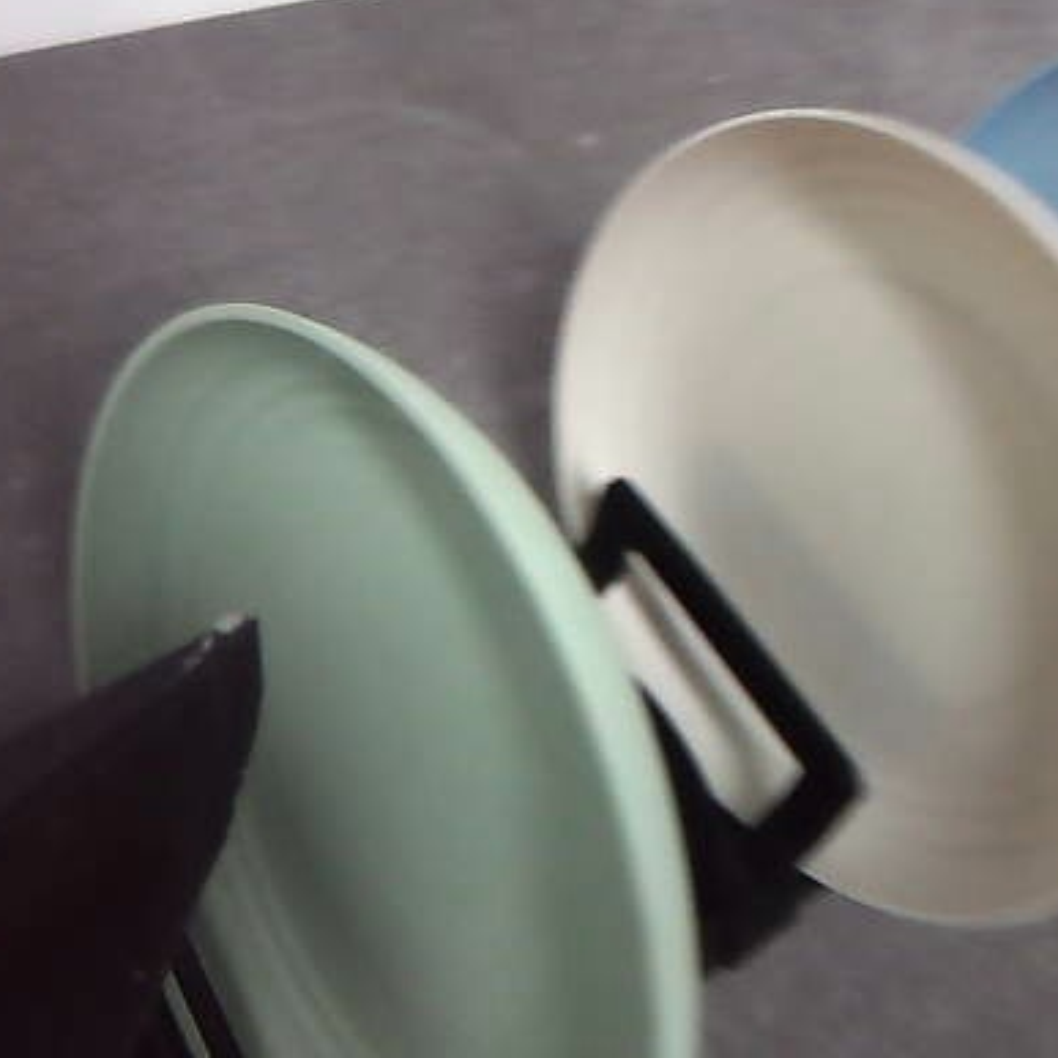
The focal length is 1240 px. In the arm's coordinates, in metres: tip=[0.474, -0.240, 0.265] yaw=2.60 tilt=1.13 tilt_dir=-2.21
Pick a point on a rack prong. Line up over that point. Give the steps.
Rack prong: pixel (720, 673)
Where the gripper would land: below the image
Offset right in the image ≈ 0.046 m
Offset up in the image ≈ 0.125 m
Image right, in the arm's axes = (cos(yaw), sin(yaw)) = (cos(2.60), sin(2.60)) = (-0.857, 0.516)
Image up, in the arm's axes = (-sin(yaw), cos(yaw)) = (-0.516, -0.857)
Move = offset right × image right + offset up × image up = 0.046 × (-0.857, 0.516) + 0.125 × (-0.516, -0.857) = (-0.104, -0.083) m
New position = tip + move = (0.474, -0.240) + (-0.104, -0.083) = (0.370, -0.323) m
Distance to move = √((-0.104)² + (-0.083)²) = 0.133 m
Lined up before moving (within 0.02 m)? 0.133 ≥ 0.02, so no
